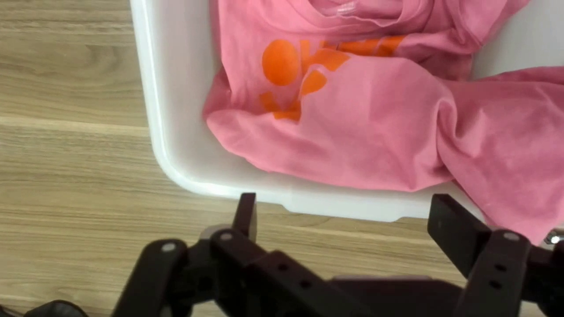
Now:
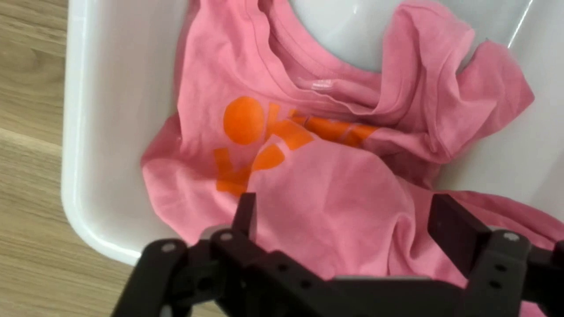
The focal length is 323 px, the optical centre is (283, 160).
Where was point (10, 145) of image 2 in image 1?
[88, 135]
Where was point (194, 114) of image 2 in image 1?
[237, 65]
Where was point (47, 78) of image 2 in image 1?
[103, 68]
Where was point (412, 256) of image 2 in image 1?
[458, 136]
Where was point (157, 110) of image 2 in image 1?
[205, 70]
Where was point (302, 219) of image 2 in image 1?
[353, 129]
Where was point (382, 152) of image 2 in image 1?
[415, 58]
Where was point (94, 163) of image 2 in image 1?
[171, 118]
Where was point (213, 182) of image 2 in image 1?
[271, 114]
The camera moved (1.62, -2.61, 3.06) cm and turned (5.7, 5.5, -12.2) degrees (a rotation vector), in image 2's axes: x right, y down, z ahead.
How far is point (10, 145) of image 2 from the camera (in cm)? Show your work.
In image 1: (88, 135)
Lens distortion: small
Without the rotation = (88, 135) rotated by (-5.7, -5.5, 12.2) degrees = (52, 120)
Parallax in x = 52 - 10 = 42 px
Pixels from centre = 52 - 283 = -231 px
Depth = (focal length * move right - pixels from centre * move ahead) / parallax = (323 * 1.62 - (-231) * 3.06) / 42 = (523.26 - (-706.86)) / 42 = 1230.12 / 42 = 29.3 cm
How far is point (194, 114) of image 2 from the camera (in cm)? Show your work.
In image 1: (237, 65)
Lens distortion: small
Without the rotation = (237, 65) rotated by (-5.7, -5.5, 12.2) degrees = (224, 87)
Parallax in x = 224 - 194 = 30 px
Pixels from centre = 224 - 283 = -59 px
Depth = (focal length * move right - pixels from centre * move ahead) / parallax = (323 * 1.62 - (-59) * 3.06) / 30 = (523.26 - (-180.54)) / 30 = 703.8 / 30 = 23.5 cm
